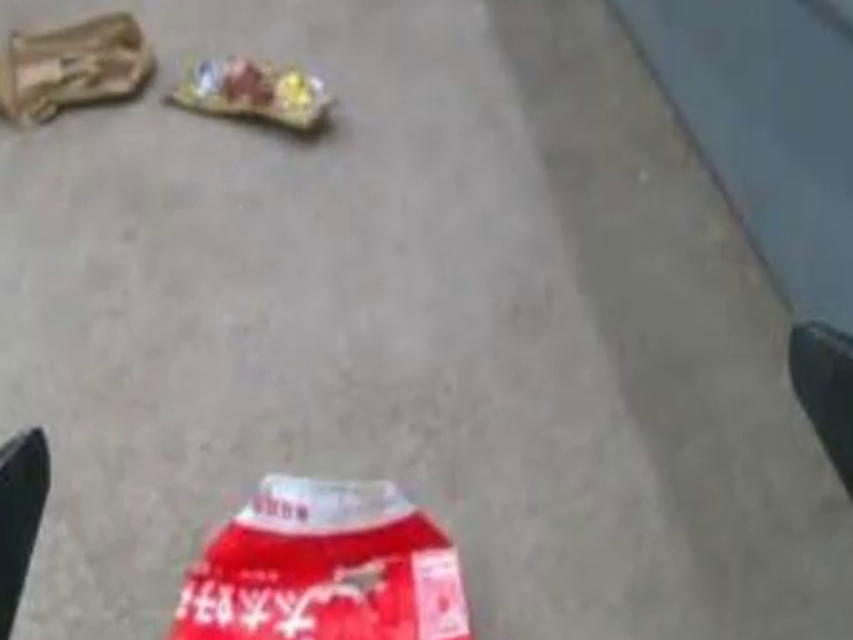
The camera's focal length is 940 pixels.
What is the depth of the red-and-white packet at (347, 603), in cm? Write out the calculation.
Actual span ≈ 15.1 cm
Edges: (179, 598), (465, 607)
Span in pixels = √((465 - 179)² + (607 - 598)²) = 286 px
Distance = focal length · actual span / span in pixels = 940 · 15.1 / 286 = 49.6 cm
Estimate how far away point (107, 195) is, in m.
0.849
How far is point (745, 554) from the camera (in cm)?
50.1
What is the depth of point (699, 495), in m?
0.531
